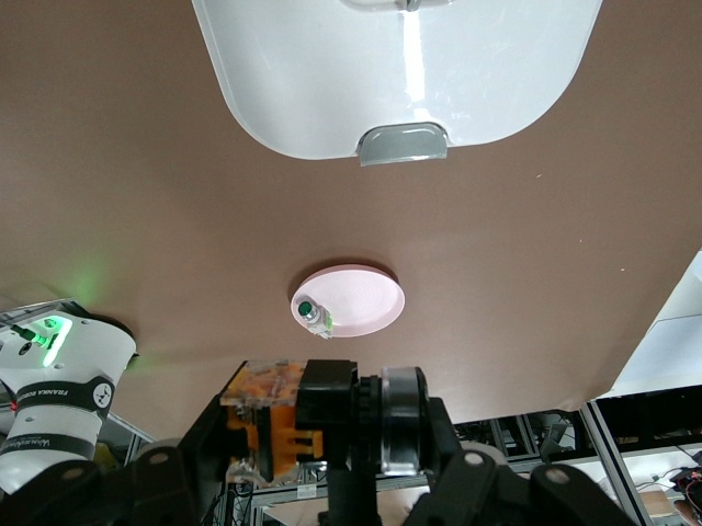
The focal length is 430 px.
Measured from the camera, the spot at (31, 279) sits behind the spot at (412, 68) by 34.3cm.
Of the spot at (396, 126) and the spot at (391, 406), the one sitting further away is the spot at (396, 126).
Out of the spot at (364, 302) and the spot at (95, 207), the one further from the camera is the spot at (364, 302).
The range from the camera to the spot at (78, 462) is 10.6cm.
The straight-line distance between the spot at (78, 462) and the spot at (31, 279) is 64.0cm.
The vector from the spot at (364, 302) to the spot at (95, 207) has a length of 40.1cm.
